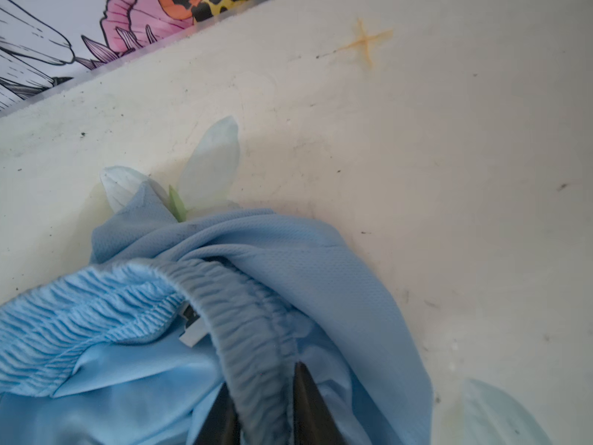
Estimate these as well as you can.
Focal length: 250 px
[request] What's the camera depth reading for point (196, 388)? Reply in plain English.
[reply] 9.6 cm.
[request] In the actual world, point (93, 365) is how far from point (196, 388)? Reply in plain English.
[reply] Approximately 5.5 cm.
[request] What depth does the camera see point (213, 419) at? Reply in plain English.
[reply] Point (213, 419) sits about 6.1 cm away.
[request] how far away is point (475, 15) from the camera in this shot
Reply in plain English.
[reply] Estimated at 15.2 cm.
[request] Report the depth value at point (93, 365). Reply in plain English.
[reply] Its depth is about 10.4 cm.
[request] If you measured straight from point (213, 419) to point (484, 378) with a ruler, what would you get? Reply in plain English.
[reply] roughly 12.5 cm
[request] please estimate depth for point (563, 183)
Reply in plain English.
[reply] The camera is 13.3 cm from point (563, 183).
[request] How much distance separates the camera from point (484, 378)? Reply in plain English.
[reply] It's roughly 12.3 cm from the lens.
